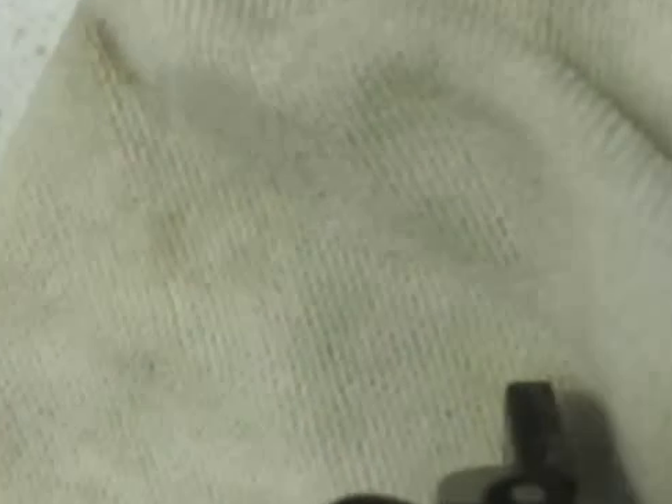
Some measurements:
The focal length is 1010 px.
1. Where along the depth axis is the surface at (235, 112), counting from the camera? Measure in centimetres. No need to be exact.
19 centimetres.
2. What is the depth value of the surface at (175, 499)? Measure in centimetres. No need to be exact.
20 centimetres.
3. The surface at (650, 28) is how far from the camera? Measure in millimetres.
168 millimetres.
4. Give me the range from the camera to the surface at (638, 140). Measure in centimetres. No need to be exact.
16 centimetres.
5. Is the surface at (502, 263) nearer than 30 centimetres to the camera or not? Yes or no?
Yes.
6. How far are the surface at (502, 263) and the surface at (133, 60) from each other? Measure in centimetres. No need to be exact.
8 centimetres.
